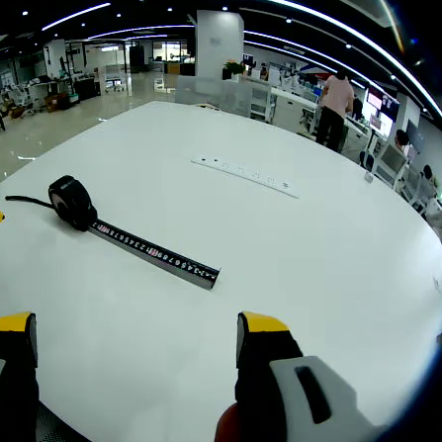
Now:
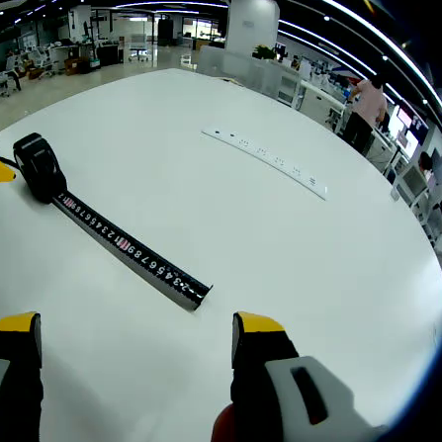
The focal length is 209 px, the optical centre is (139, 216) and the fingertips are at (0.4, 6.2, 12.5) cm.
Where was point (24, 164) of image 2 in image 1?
[64, 201]
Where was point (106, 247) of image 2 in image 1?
[140, 257]
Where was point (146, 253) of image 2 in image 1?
[171, 255]
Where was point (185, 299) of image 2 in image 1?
[204, 280]
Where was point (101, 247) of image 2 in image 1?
[136, 257]
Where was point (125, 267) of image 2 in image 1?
[157, 268]
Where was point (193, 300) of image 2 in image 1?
[210, 280]
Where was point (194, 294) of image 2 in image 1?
[209, 276]
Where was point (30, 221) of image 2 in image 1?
[71, 247]
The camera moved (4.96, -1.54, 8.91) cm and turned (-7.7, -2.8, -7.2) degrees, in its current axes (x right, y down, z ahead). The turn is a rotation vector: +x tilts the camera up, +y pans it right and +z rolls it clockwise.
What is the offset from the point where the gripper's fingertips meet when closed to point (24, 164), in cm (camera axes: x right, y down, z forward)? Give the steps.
In image 1: (64, 201)
Lens distortion: too large to triangulate
Depth ~ 24.0 cm
Right of the camera ~ -15.2 cm
Down from the camera ~ -6.9 cm
From the fingertips = (right, down, depth) - fingertips = (-15.2, -6.9, 24.0) - (0.4, 6.2, 12.5) = (-15.6, -13.1, 11.5) cm
Between the fingers? no
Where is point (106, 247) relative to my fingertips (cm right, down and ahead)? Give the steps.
In image 1: (140, 257)
Lens distortion: small
Without the rotation = (140, 257) rotated by (7.7, 2.8, 7.2) degrees = (147, 229)
Parallax in x = 147 - 106 = 41 px
Pixels from centre = 147 - 139 = 8 px
Depth = (focal length * move right - pixels from centre * move ahead) / parallax = (209 * 4.96 - 8 * 8.91) / 41 = (1036.64 - 71.28) / 41 = 965.36 / 41 = 23.5 cm
Right of the camera = (x - centre x) * depth / focal length = (106 - 139) * 23.5 / 209 = -3.7 cm
Down from the camera = (y - centre y) * depth / focal length = (247 - 216) * 23.5 / 209 = 3.5 cm
From the fingertips = (right, down, depth) - fingertips = (-3.7, 3.5, 23.5) - (0.4, 6.2, 12.5) = (-4.1, -2.7, 11.0) cm
Between the fingers? no
